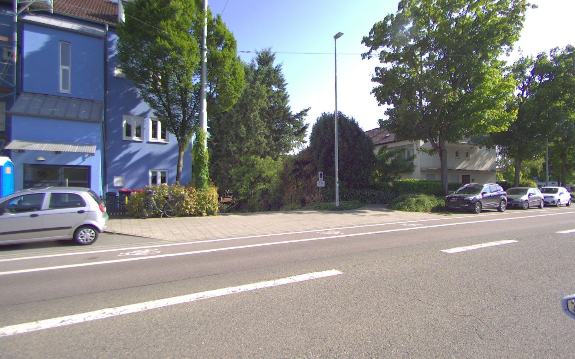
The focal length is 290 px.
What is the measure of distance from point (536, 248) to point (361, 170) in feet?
47.4

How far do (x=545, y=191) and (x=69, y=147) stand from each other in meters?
31.3

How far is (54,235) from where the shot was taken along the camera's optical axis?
25.5ft

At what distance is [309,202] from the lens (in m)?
21.0

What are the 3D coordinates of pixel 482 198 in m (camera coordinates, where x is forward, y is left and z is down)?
(17.30, -11.32, 0.96)

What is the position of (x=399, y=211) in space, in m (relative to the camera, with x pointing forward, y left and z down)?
(15.83, -5.88, 1.57)

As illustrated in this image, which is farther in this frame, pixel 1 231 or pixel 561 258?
pixel 1 231

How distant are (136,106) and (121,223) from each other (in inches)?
302

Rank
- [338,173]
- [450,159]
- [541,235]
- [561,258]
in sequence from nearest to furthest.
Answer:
[561,258] → [541,235] → [338,173] → [450,159]

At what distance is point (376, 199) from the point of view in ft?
73.3

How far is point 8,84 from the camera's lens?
43.1 ft

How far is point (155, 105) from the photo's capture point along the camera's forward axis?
13617mm

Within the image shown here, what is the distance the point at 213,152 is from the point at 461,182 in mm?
29468

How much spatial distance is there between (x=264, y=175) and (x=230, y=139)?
7416 millimetres

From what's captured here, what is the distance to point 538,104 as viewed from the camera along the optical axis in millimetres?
25155

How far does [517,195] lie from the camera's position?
20.3 metres

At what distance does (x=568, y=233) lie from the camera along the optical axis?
8.60m

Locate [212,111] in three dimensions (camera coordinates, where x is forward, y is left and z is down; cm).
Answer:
(1502, 394, -344)

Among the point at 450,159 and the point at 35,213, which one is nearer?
the point at 35,213

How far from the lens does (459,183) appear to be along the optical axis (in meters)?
27.5

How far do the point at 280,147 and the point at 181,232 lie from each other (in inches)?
938

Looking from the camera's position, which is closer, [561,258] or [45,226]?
[561,258]

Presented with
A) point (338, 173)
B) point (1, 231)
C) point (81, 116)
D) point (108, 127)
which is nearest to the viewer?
point (1, 231)
